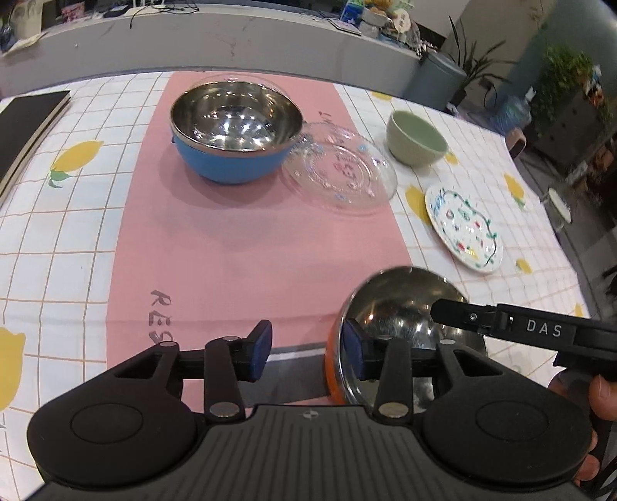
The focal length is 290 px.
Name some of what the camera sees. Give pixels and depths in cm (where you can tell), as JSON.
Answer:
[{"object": "pink runner", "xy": [247, 246], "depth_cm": 25.8}, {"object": "orange-sided steel bowl", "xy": [396, 319]}, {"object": "clear glass plate", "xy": [343, 173]}, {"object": "blue bowl", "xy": [231, 130], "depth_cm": 27.1}]

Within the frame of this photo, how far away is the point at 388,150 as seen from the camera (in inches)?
16.10

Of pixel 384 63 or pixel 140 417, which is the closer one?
pixel 140 417

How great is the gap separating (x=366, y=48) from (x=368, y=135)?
1234 mm

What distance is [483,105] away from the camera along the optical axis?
1.908 m

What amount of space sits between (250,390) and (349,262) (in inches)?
6.04

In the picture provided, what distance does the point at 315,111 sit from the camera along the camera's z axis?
40.8cm

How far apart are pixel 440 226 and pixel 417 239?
4.6cm

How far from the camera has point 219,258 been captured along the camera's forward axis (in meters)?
0.244

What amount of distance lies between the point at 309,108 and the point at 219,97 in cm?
18.4

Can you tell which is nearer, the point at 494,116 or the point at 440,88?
the point at 440,88

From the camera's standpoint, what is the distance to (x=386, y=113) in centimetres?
48.0

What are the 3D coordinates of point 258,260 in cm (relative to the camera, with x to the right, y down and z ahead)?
(-4.6, 0.1, 25.5)

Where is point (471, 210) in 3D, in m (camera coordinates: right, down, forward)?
(0.250, -0.075, 0.394)

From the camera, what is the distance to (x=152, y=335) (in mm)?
195

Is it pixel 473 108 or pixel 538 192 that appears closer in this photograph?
pixel 538 192

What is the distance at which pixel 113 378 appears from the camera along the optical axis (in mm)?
62

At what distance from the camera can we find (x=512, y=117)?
1.754 m
